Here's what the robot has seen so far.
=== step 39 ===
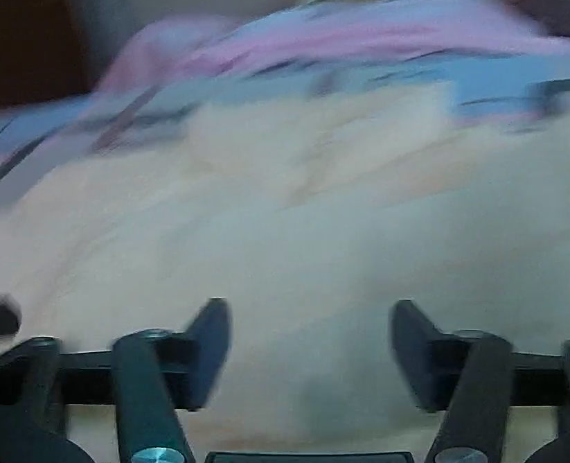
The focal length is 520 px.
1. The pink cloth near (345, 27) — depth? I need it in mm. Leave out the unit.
692
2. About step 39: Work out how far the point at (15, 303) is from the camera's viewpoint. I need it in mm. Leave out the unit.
298
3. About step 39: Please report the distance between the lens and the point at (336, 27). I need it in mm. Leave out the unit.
697
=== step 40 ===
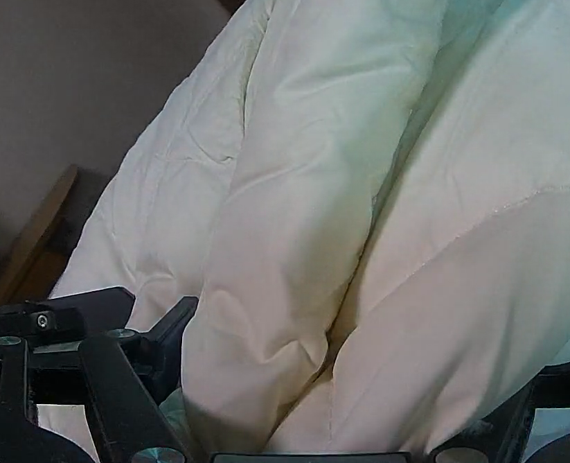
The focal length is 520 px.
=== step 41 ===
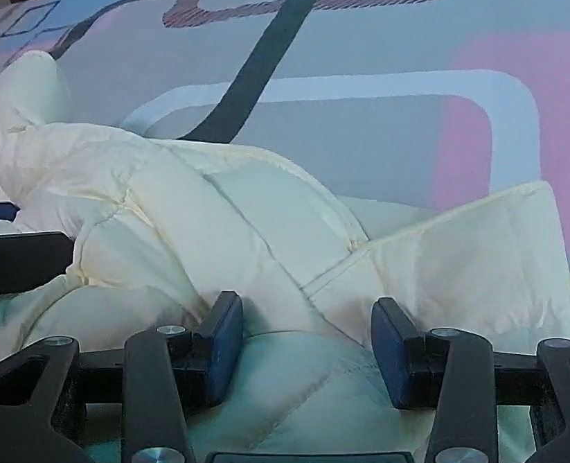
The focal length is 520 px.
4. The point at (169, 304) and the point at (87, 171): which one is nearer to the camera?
point at (169, 304)
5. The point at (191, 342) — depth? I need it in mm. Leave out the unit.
102
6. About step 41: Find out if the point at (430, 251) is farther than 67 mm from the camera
yes
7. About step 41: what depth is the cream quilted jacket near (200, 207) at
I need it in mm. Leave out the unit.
147
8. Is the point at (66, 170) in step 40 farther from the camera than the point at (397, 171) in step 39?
yes
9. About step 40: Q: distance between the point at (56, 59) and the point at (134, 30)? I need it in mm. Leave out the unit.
414
